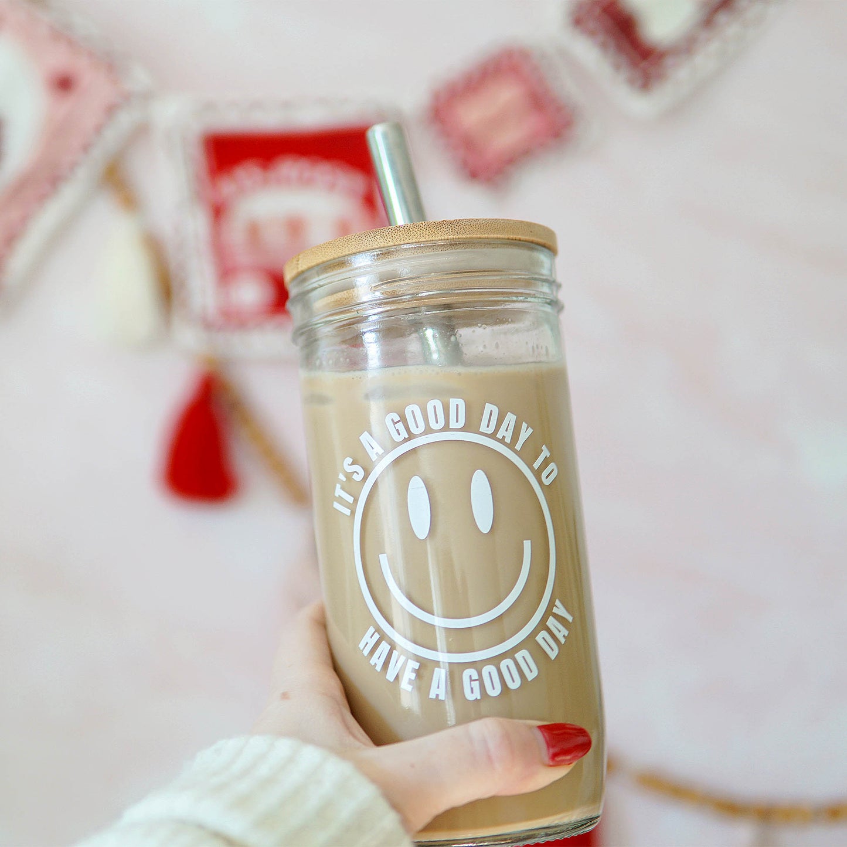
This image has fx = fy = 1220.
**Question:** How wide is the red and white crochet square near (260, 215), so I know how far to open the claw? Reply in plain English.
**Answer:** To grasp the red and white crochet square near (260, 215), the gripper must open about 11.8 centimetres.

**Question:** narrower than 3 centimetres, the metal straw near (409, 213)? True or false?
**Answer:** True.

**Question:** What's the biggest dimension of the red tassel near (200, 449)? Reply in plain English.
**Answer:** The physical length of the red tassel near (200, 449) comes to roughly 7.3 centimetres.

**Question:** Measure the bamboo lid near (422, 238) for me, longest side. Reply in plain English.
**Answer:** Along its longest axis, the bamboo lid near (422, 238) measures 8.2 centimetres.

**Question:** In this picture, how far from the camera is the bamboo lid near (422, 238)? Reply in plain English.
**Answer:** The camera is separated from the bamboo lid near (422, 238) by 36.8 centimetres.

